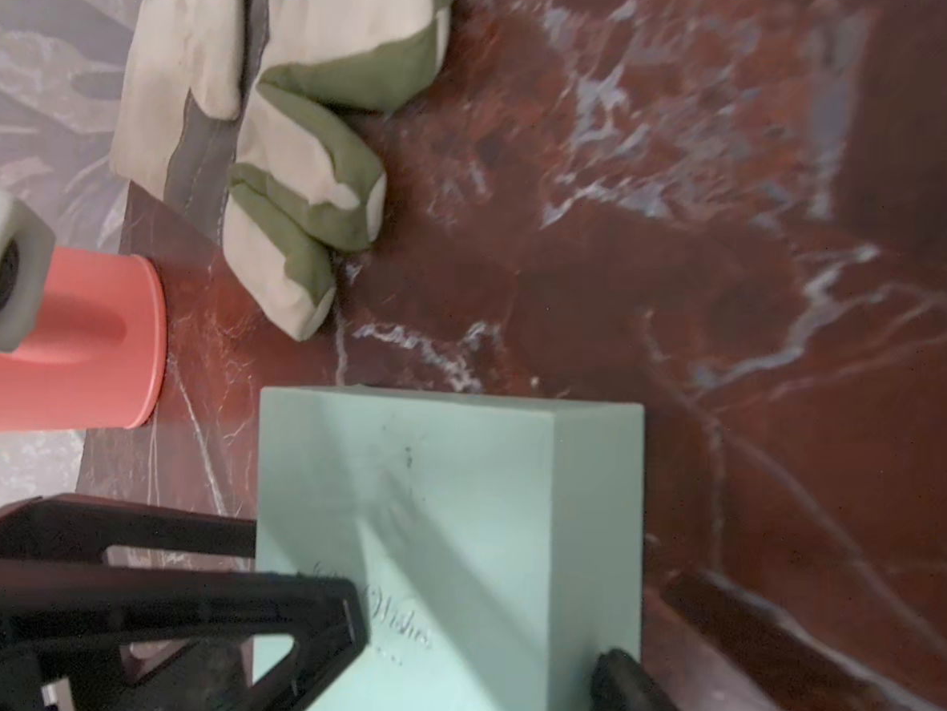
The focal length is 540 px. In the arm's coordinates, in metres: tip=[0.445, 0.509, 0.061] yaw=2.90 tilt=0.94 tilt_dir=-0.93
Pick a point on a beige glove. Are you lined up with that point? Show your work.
Beige glove: pixel (308, 45)
Spot straight below the gripper: (444, 657)
Error right in the picture ≈ -0.077 m
Error up in the picture ≈ 0.154 m
Picture right, in the arm's axes = (cos(yaw), sin(yaw)) = (cos(2.90), sin(2.90)) = (-0.971, 0.239)
Picture up, in the arm's axes = (-sin(yaw), cos(yaw)) = (-0.239, -0.971)
Move = error right × picture right + error up × picture up = -0.077 × (-0.971, 0.239) + 0.154 × (-0.239, -0.971) = (0.038, -0.168) m
Target = tip + move = (0.445, 0.509) + (0.038, -0.168) = (0.483, 0.341) m
Length of the move = √(0.038² + (-0.168)²) = 0.172 m
Lined up (within 0.02 m)? 0.172 ≥ 0.02, so no
